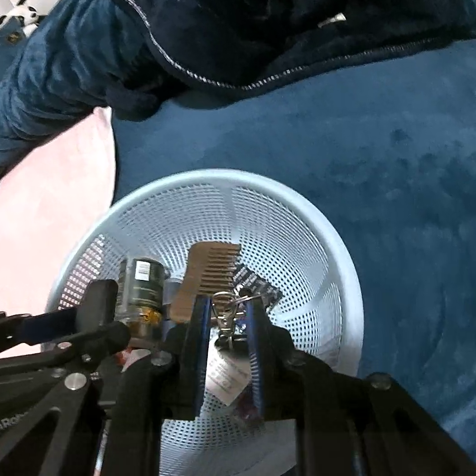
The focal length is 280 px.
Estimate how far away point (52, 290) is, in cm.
20.7
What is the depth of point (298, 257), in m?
0.194
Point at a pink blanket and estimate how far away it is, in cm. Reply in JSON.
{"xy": [45, 204], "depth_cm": 36.0}
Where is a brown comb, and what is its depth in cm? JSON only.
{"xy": [211, 260], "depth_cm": 22.6}
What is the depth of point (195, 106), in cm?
36.0
